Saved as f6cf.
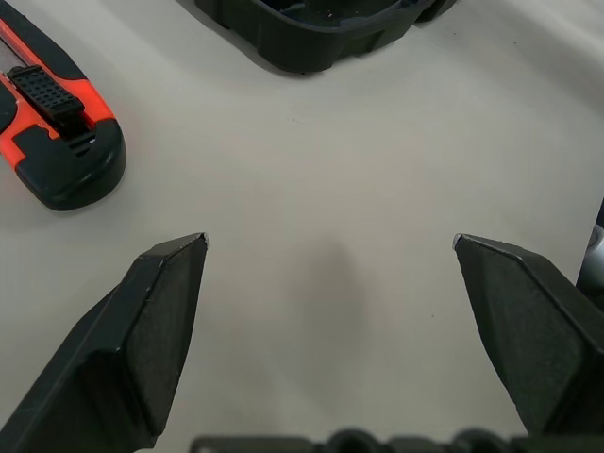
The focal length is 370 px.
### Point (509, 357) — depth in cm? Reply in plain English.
Roughly 7.6 cm from the viewpoint.

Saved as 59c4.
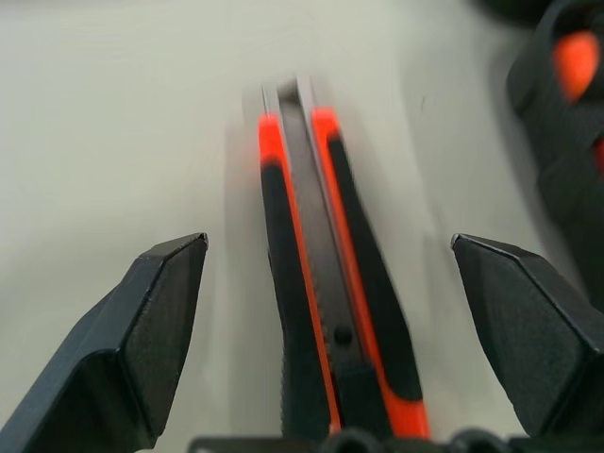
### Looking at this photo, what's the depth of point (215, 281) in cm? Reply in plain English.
Roughly 10.8 cm.

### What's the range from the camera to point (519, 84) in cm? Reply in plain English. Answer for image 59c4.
I'd say 13.0 cm.

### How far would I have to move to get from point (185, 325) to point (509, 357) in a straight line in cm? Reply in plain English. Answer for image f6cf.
Straight line: 6.9 cm.

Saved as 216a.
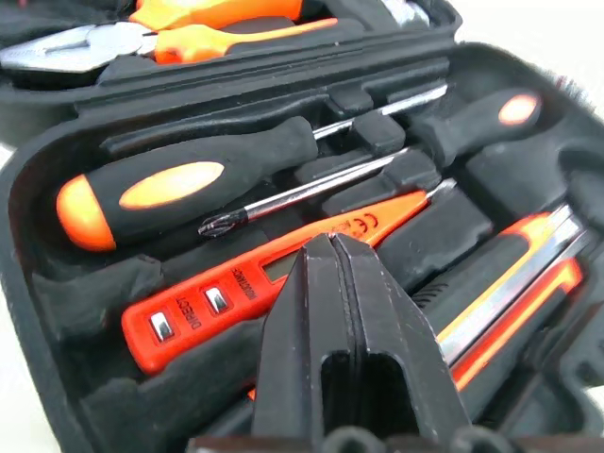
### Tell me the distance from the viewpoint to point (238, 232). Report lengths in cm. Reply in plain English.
Approximately 11.8 cm.

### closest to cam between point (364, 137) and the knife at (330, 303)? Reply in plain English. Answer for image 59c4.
The nearer one is the knife at (330, 303).

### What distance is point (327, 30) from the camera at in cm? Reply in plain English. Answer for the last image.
About 15.9 cm.

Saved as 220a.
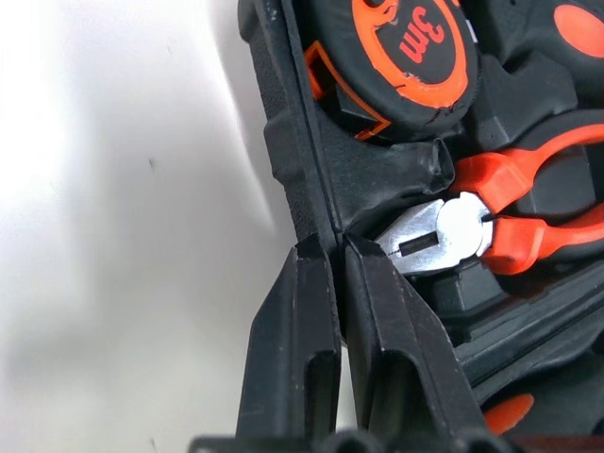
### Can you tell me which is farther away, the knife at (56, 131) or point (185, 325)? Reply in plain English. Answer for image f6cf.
The knife at (56, 131), by depth.

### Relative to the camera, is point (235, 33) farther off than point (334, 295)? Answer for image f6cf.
Yes

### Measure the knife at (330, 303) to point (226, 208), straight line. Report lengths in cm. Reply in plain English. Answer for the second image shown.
roughly 4.4 cm

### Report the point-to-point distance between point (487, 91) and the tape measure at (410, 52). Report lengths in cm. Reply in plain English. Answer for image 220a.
3.7 cm or so.

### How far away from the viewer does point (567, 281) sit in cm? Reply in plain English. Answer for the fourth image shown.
Maybe 12.3 cm.

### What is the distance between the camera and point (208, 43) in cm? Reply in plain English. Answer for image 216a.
About 13.7 cm from the camera.

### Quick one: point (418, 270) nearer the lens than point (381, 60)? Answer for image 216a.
Yes

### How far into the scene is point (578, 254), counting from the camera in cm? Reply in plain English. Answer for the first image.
It's 18.2 cm away.

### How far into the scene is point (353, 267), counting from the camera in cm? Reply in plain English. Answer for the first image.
Point (353, 267) sits about 14.1 cm away.

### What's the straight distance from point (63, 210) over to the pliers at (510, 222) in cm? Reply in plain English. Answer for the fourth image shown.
I get 13.2 cm.

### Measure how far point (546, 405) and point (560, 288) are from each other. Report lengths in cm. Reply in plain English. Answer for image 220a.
approx 4.2 cm

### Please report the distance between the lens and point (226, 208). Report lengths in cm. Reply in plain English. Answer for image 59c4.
Approximately 11.6 cm.

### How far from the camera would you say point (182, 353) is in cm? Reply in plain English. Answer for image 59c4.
Approximately 8.2 cm.

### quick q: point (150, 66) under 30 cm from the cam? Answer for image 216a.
Yes

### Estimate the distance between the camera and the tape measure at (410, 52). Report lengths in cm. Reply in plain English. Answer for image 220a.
Maybe 10.1 cm.

